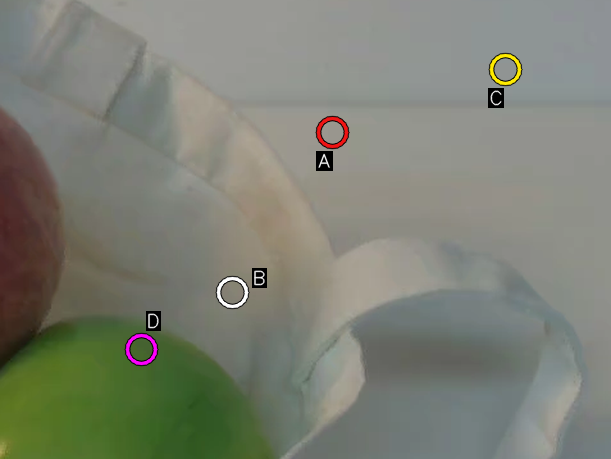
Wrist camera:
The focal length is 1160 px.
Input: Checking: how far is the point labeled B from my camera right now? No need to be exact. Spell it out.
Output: Thirty-six centimetres.
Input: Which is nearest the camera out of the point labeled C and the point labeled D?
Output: The point labeled D.
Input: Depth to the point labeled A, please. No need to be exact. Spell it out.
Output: Fifty-six centimetres.
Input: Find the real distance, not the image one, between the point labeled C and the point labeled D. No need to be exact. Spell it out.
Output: Thirty-six centimetres.
